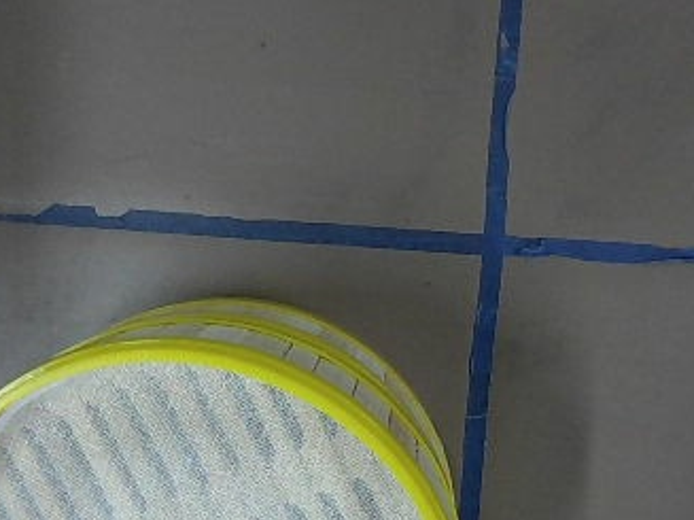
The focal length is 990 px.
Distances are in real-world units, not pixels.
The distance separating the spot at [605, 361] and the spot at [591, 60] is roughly 5.5 inches.
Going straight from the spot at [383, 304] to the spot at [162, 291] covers 4.2 inches.
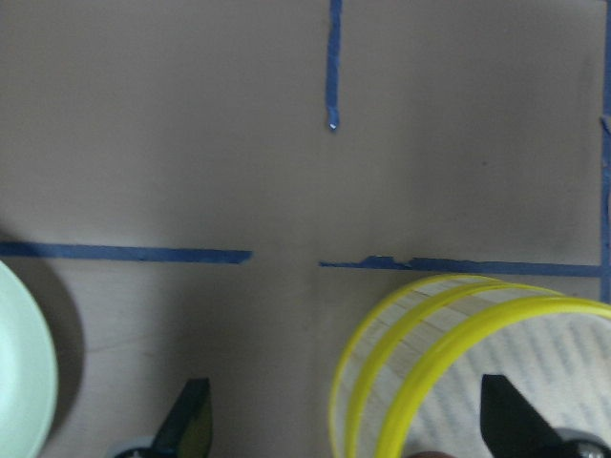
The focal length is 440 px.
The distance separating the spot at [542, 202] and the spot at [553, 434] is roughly 12.2 inches.
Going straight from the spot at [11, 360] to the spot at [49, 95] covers 7.8 inches.
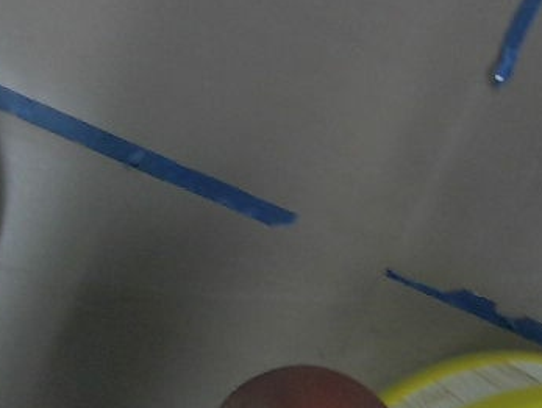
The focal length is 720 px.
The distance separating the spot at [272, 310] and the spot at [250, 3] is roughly 5.4 inches.
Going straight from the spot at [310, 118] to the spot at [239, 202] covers 2.0 inches.
